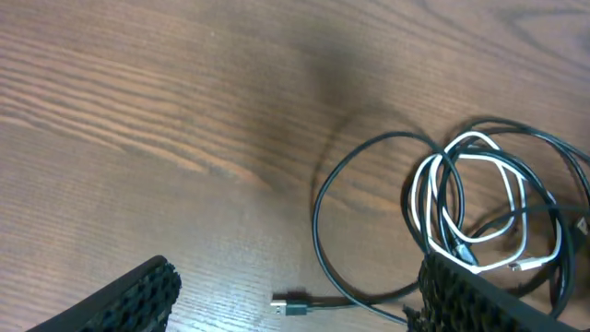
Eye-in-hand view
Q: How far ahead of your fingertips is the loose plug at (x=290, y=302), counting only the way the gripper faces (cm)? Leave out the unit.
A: 10.3
